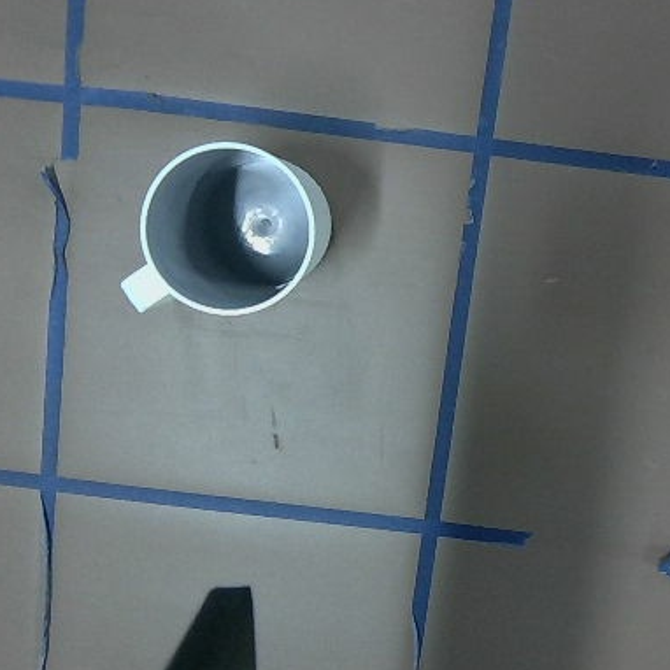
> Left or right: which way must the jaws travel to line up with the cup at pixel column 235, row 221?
left
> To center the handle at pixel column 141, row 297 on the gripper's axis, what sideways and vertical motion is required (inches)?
7.2 inches to the left, then 1.4 inches up
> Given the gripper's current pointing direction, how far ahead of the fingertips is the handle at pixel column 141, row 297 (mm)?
321 millimetres
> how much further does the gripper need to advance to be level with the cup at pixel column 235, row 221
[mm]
332 millimetres
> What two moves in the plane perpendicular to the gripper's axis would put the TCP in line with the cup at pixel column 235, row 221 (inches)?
5.1 inches to the left, then 3.1 inches up
